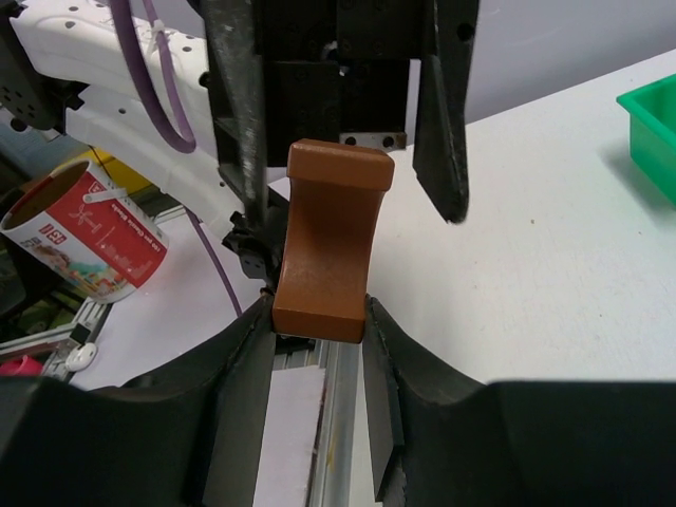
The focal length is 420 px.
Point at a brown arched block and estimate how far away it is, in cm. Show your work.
Location: (341, 182)
Edges: (318, 337), (343, 144)
Apparent size = √((343 − 318)² + (337 − 144)²) = 195 px
Actual size ≈ 5.9 cm
Depth = focal length × actual size ÷ apparent size = 420 × 5.9 ÷ 195 = 12.7 cm
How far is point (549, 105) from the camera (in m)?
0.593
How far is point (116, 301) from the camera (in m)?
0.805
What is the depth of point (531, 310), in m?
0.396
